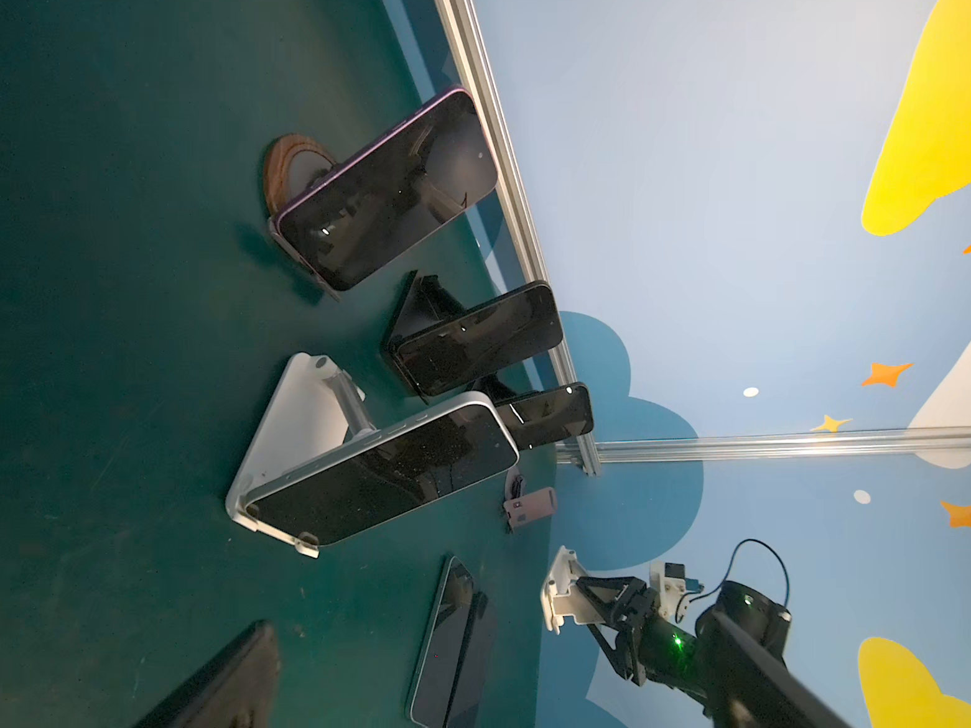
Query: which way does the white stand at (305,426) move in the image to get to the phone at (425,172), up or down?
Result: up
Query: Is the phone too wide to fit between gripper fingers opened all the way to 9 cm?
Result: No.
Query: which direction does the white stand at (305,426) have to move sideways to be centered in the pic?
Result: right
